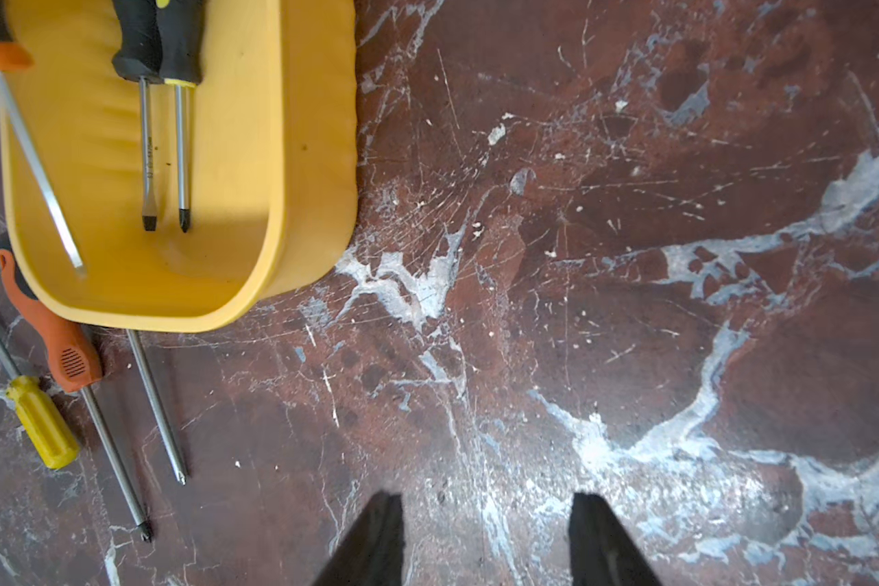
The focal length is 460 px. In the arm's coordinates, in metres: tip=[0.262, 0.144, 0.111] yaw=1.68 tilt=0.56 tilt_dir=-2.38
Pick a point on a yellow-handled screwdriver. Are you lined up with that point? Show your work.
Yellow-handled screwdriver: pixel (53, 437)
Where the gripper would land: (575, 369)
Gap right in the picture ≈ -0.332 m
Gap up in the picture ≈ -0.071 m
Picture right, in the arm's axes = (cos(yaw), sin(yaw)) = (cos(1.68), sin(1.68)) = (-0.109, 0.994)
Picture up, in the arm's axes = (-sin(yaw), cos(yaw)) = (-0.994, -0.109)
Move = gap right * picture right + gap up * picture up = -0.332 * (-0.109, 0.994) + (-0.071) * (-0.994, -0.109) = (0.107, -0.322) m
Goal = tip + move = (0.262, 0.144) + (0.107, -0.322) = (0.369, -0.178) m
Length of the move = sqrt(0.107^2 + (-0.322)^2) = 0.339 m
Lined up (within 0.02 m)? 0.339 >= 0.02, so no
